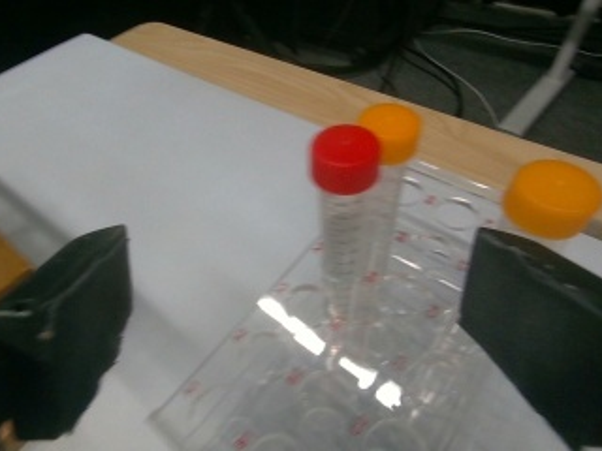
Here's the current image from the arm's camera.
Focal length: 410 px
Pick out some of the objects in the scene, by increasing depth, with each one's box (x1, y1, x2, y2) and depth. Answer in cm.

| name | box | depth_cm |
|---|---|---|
| orange-capped plastic tube | [357, 103, 421, 165] | 13.0 |
| clear plastic tube rack | [150, 163, 566, 451] | 13.4 |

